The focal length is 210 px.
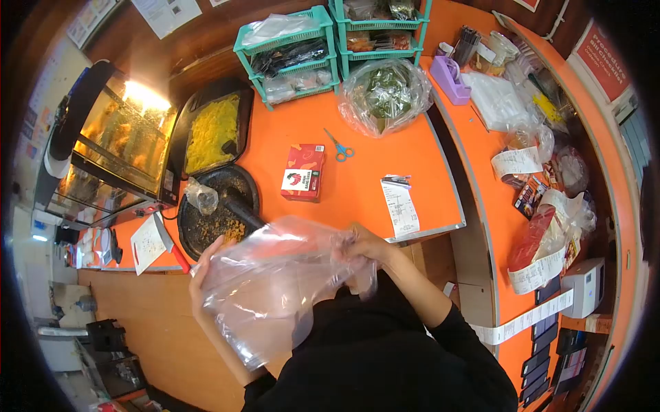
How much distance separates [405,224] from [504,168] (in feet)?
1.211

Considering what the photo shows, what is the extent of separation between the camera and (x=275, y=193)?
0.678 meters

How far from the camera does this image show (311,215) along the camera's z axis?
26.24 inches

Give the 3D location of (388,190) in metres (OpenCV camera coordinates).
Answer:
(0.167, -0.069, 0.634)

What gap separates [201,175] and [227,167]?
11.8cm

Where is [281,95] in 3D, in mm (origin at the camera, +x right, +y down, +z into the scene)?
(-189, -427, 661)

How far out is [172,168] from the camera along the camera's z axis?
25.87 inches

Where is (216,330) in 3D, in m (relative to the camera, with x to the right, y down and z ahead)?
(-0.226, 0.226, 0.313)

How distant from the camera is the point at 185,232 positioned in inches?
24.61

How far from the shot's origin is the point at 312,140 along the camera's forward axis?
2.298ft

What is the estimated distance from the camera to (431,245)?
1.394 m

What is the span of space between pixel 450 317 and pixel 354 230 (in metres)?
0.265

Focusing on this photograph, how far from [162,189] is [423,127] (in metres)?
1.011

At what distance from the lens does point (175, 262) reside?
0.623 m

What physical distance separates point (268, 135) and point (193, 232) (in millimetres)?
462

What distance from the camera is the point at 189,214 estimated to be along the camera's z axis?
63.5 centimetres

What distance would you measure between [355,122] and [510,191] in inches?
22.26

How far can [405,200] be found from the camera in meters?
0.619
